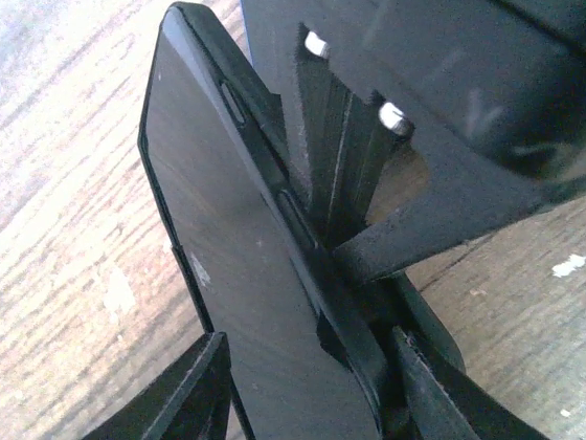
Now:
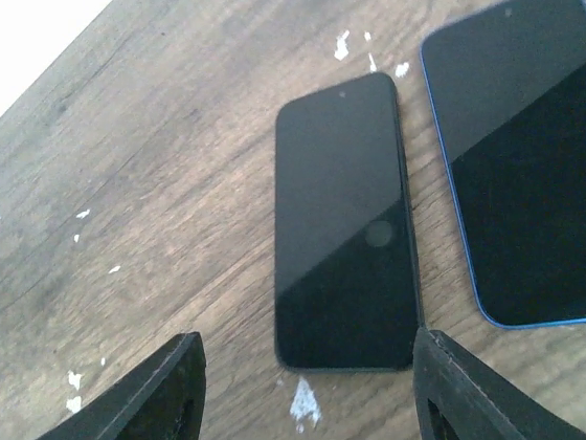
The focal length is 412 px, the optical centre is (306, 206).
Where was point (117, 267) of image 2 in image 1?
out of view
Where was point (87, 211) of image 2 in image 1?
out of view
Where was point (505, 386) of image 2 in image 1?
on the gripper
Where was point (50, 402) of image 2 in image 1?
out of view
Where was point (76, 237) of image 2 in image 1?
out of view
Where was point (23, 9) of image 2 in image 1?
out of view
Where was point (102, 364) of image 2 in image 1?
out of view
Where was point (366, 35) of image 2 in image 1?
out of view
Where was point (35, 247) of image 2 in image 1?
out of view
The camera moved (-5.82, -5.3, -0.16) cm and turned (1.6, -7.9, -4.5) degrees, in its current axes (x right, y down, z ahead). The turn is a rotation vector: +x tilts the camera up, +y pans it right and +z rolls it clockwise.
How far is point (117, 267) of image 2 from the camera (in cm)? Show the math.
Match in image 1: out of view, so can't triangulate
Depth by eye ≈ 28.0 cm
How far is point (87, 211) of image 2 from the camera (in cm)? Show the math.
Match in image 1: out of view, so can't triangulate
Depth by eye ≈ 32.1 cm
